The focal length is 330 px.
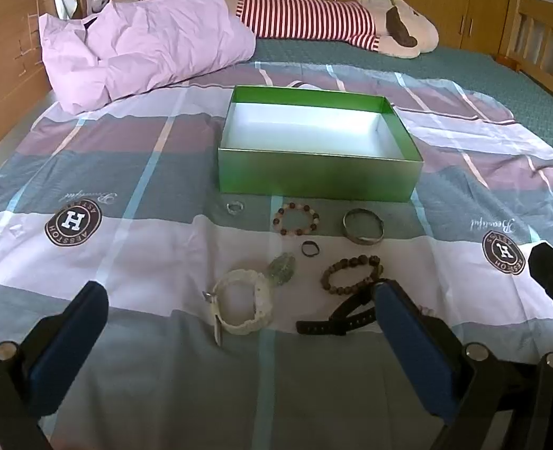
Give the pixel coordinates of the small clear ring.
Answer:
[235,208]

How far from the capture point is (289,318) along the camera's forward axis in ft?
1.03

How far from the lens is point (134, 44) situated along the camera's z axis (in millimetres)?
599

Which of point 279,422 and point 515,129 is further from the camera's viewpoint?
point 515,129

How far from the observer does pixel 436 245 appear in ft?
1.28

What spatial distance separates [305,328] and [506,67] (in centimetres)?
169.4

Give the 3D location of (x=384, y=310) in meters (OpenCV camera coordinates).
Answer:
(0.038, 0.030, 0.106)

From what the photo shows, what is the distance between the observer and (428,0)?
1.12 m

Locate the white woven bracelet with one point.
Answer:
[242, 302]

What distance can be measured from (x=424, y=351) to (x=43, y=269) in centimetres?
39.0

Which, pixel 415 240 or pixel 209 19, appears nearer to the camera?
pixel 415 240

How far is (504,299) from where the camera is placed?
1.086 feet

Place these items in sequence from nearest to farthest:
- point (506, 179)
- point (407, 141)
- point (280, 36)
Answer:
point (407, 141)
point (506, 179)
point (280, 36)

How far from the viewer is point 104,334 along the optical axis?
273mm

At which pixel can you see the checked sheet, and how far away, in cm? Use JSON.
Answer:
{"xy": [145, 362], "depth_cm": 26.1}

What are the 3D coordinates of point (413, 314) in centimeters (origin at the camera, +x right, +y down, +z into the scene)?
(4.1, 2.7, 9.0)

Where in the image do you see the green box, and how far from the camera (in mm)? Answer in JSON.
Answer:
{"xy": [319, 166], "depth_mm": 398}

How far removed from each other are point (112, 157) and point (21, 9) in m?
0.43

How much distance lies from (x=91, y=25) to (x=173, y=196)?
56.7 cm

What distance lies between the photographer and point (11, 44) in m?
0.41

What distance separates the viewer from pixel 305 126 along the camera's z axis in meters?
0.56
